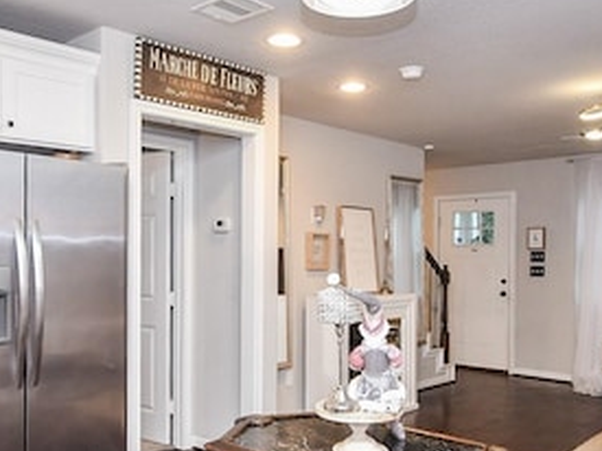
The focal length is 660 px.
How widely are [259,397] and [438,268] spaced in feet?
12.9

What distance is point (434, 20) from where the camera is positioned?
10.7ft

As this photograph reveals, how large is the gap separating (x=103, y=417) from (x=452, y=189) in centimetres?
606

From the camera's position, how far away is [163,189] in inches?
186

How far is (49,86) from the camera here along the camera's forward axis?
10.6 feet

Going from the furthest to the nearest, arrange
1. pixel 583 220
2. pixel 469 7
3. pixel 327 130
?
pixel 583 220, pixel 327 130, pixel 469 7

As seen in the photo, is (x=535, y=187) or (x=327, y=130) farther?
(x=535, y=187)

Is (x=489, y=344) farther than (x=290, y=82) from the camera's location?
Yes

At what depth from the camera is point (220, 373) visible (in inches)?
175

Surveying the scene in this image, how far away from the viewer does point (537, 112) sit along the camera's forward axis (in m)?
5.18

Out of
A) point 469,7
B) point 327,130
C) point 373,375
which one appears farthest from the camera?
point 327,130

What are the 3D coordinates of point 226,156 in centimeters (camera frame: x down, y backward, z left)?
(-44, -438, 48)

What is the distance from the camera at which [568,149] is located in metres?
6.91

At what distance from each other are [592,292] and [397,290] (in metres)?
2.10

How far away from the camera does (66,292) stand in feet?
9.72

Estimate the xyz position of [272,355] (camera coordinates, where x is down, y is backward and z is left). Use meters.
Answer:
(0.84, -4.18, 0.18)

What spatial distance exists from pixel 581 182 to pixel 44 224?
5.88 meters

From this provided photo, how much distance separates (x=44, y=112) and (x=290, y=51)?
1338 millimetres

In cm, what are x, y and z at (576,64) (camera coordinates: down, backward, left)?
(-92, -390, -161)

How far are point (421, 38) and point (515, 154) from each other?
4057 millimetres

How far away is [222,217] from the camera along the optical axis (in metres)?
4.42

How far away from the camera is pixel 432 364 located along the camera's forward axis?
7.01m

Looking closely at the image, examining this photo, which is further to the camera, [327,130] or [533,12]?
[327,130]
